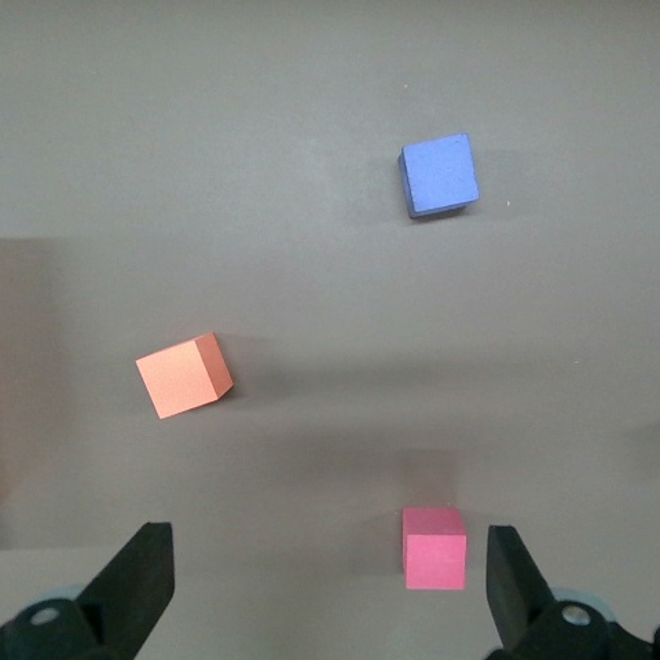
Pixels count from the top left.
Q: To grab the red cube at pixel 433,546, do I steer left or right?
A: Right.
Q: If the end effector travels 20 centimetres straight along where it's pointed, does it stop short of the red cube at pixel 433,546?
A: Yes.
